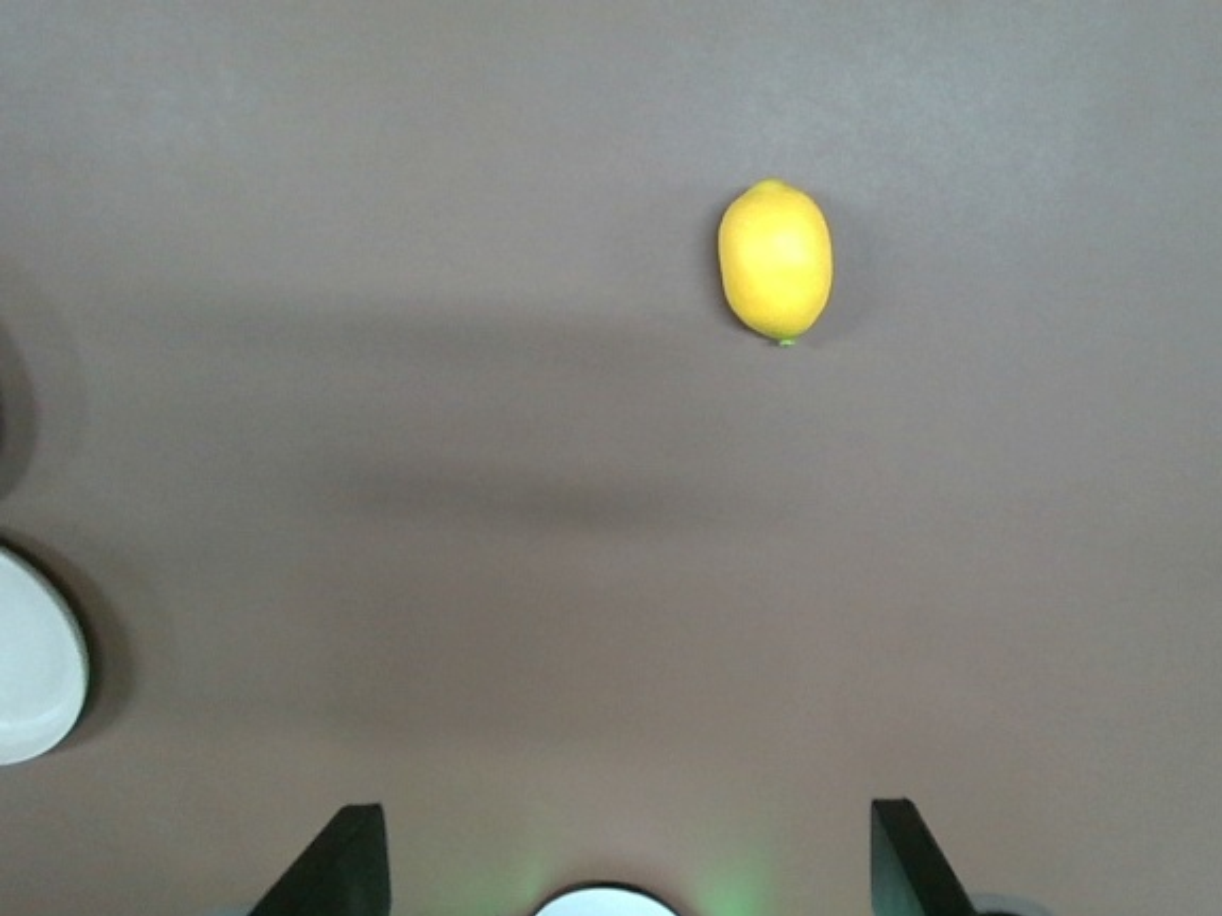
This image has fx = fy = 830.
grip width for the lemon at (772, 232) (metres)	0.063
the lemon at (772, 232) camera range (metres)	0.449
